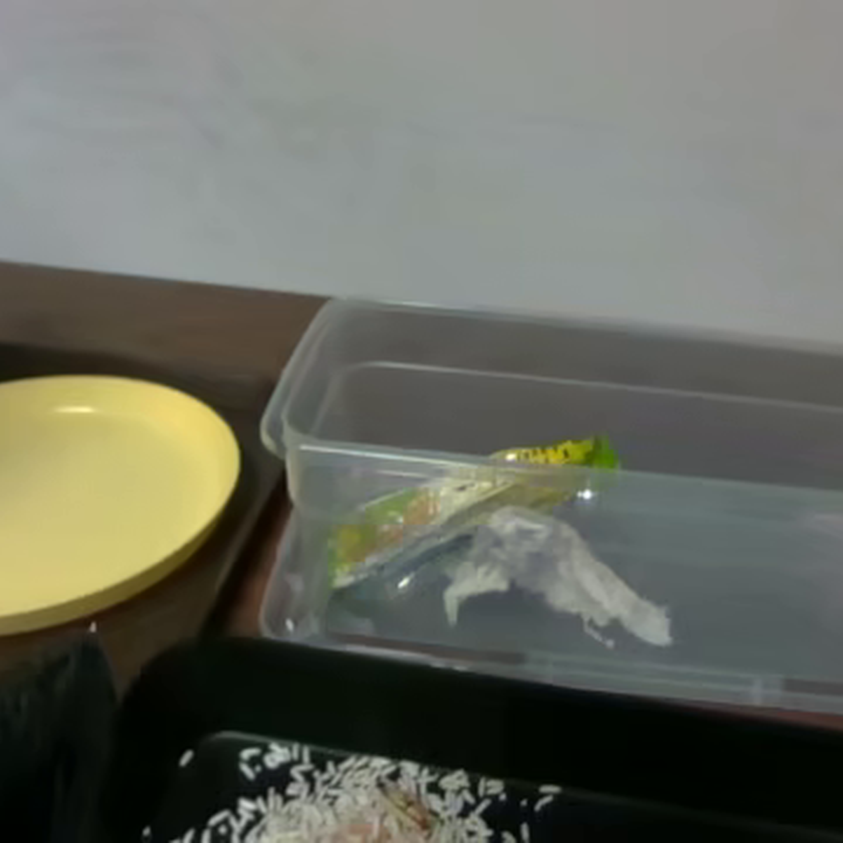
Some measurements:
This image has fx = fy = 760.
Lateral offset, tool tip to the plate @ (x=5, y=506)?
Options: left by 22.0 centimeters | right by 22.0 centimeters
left by 22.0 centimeters

how far do the fingers have to go forward to get to the plate @ (x=5, y=506)
Options: 23.2 centimeters | 35.8 centimeters
23.2 centimeters

